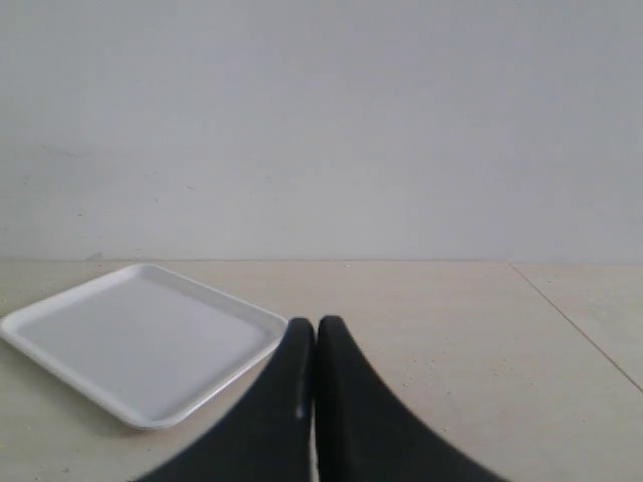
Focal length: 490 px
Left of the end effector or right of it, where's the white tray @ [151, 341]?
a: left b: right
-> a
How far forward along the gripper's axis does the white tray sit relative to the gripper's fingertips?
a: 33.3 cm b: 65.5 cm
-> a
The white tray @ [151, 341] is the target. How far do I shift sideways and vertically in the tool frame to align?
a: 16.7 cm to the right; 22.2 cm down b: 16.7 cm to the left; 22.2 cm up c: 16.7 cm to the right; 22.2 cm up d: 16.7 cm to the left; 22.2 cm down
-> d
